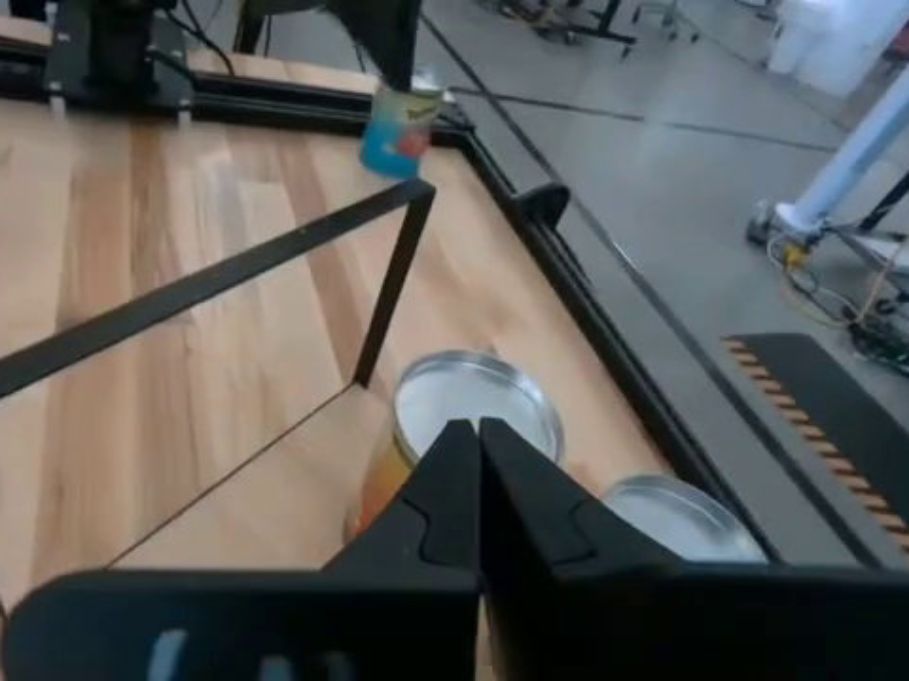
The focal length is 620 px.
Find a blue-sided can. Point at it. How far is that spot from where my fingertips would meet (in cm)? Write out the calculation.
Where the fingertips would meet: pixel (468, 450), depth ≈ 10.9 cm
Blue-sided can: pixel (394, 144), depth ≈ 61.3 cm
Ahead = object depth - fingertip depth = 61.3 - 10.9 = 50.4 cm
Right of the fingertips ≈ -2.4 cm
Down from the fingertips ≈ -22.0 cm
Total distance = √(ahead² + right² + down²) = √(50.4² + (-2.4)² + (-22.0)²) = 55.0 cm
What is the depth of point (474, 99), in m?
3.52
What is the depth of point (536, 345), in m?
0.50
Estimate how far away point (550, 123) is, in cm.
355.1
